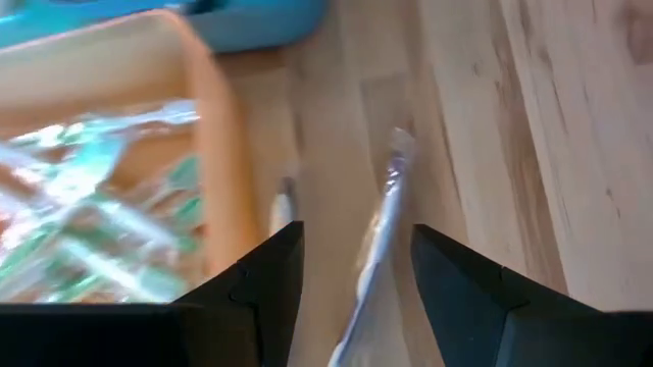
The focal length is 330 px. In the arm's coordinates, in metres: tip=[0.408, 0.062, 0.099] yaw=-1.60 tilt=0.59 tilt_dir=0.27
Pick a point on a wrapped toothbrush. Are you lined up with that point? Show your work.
Wrapped toothbrush: at (383, 220)
Spot straight below the gripper: (375, 249)
Offset right in the image ≈ 0.005 m
Offset up in the image ≈ 0.016 m
Image right, in the arm's axes = (cos(yaw), sin(yaw)) = (cos(-1.60), sin(-1.60)) = (-0.029, -1.000)
Image up, in the arm's axes = (-sin(yaw), cos(yaw)) = (1.000, -0.029)
Move = offset right · image right + offset up · image up = 0.005 · (-0.029, -1.000) + 0.016 · (1.000, -0.029) = (0.016, -0.005) m
Goal = tip + move = (0.408, 0.062) + (0.016, -0.005) = (0.424, 0.057) m
Length of the move = √(0.016² + (-0.005)²) = 0.017 m
Lined up (within 0.02 m)? 0.017 < 0.02, so yes
